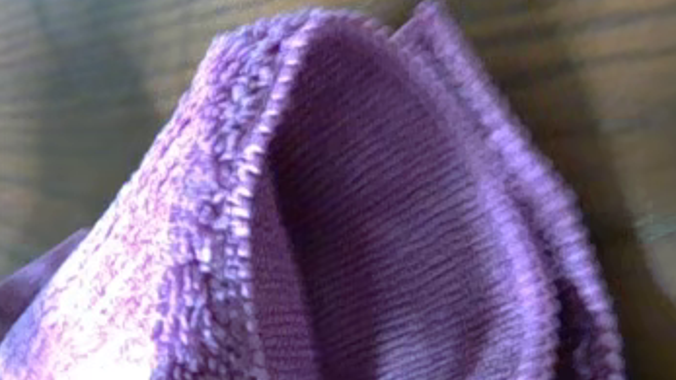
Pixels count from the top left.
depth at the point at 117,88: 203 mm.
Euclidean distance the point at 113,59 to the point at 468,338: 155 mm.
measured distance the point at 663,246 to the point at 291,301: 60 mm.
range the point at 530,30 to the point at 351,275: 51 mm.
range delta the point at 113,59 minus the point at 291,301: 98 mm.
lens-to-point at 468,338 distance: 94 mm.
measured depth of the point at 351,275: 107 mm.
